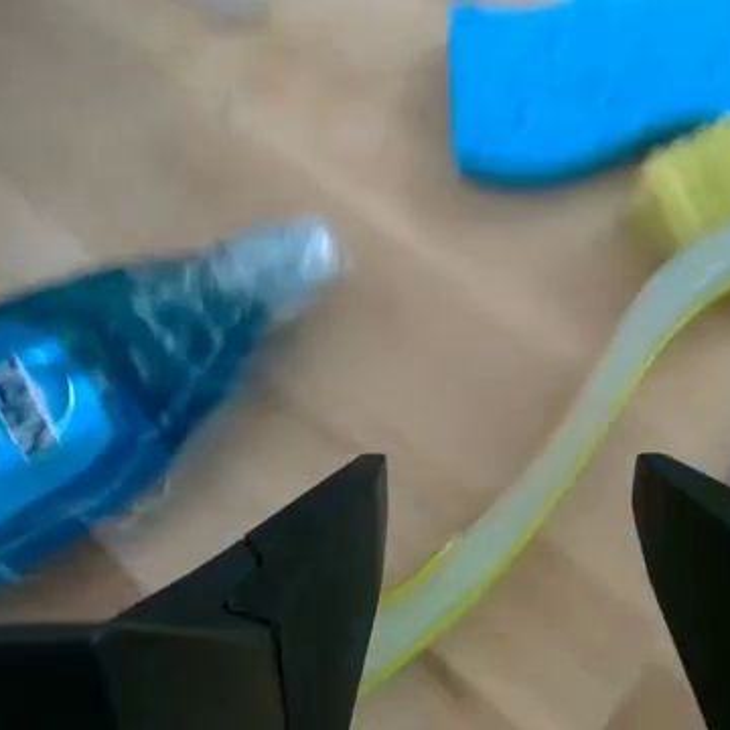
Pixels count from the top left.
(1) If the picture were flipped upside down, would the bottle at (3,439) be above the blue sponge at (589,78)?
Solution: yes
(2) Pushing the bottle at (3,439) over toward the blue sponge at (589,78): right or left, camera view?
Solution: right
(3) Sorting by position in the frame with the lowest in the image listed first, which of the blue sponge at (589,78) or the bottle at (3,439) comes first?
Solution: the bottle
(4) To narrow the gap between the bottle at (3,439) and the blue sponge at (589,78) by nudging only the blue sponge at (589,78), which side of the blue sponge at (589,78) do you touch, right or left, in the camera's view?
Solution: right
